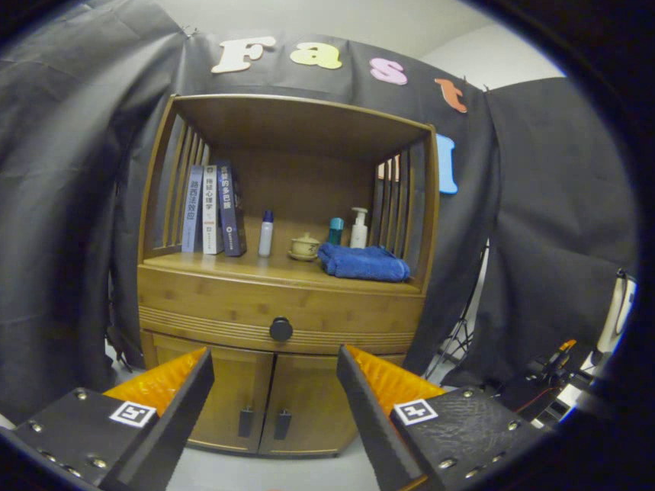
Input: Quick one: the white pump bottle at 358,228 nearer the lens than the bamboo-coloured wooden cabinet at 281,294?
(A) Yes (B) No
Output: B
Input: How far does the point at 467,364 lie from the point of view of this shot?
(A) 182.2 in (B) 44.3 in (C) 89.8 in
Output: B
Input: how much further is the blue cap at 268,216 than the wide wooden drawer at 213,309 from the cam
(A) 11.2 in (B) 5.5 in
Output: A
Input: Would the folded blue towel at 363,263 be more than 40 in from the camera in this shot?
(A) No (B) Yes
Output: A
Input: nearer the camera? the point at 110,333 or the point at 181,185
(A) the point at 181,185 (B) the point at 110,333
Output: A
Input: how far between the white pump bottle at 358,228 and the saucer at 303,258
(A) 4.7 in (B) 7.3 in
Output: B
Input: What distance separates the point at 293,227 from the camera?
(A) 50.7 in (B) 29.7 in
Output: B
